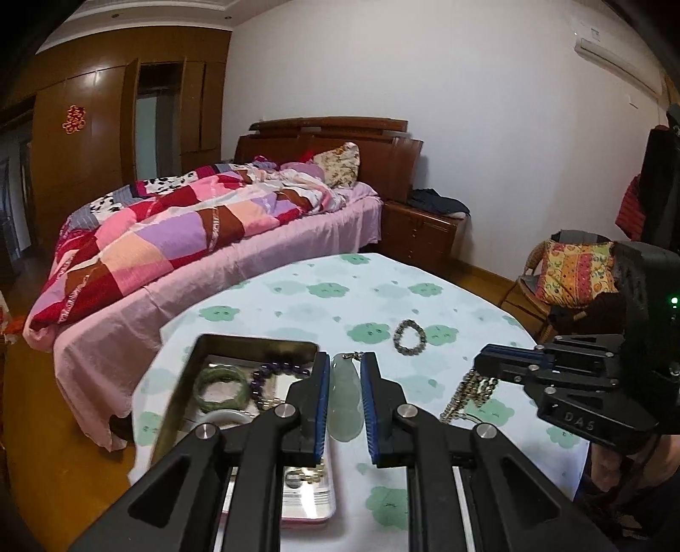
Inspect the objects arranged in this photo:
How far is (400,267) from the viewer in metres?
0.554

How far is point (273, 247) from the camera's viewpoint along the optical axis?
3.419 ft

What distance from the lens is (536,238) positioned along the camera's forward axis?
57.84 inches

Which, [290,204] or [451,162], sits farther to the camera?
[451,162]

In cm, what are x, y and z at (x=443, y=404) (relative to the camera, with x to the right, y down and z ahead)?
(12.0, 13.4, 27.7)

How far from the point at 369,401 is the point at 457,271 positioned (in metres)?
2.031

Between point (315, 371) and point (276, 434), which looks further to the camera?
point (315, 371)

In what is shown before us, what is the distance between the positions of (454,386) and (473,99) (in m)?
1.934

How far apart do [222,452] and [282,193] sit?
139.0 cm

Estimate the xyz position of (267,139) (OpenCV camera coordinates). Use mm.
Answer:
(-746, -1523, 2208)

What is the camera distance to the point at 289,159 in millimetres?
2070

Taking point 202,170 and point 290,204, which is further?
point 202,170

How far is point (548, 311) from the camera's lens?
0.809m

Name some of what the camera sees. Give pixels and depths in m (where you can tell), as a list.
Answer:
- bed [191, 237]: 0.802 m
- green bangle [221, 389]
- open tin box [183, 391]: 0.223 m
- purple bead bracelet [276, 370]
- pale green jade pendant [343, 401]: 0.109 m
- chair [528, 288]: 0.946 m

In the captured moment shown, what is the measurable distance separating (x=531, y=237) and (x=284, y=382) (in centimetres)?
192.8

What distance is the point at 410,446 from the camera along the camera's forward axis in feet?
0.217

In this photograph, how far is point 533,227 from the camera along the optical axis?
145.3cm

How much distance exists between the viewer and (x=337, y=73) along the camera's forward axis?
1700 millimetres
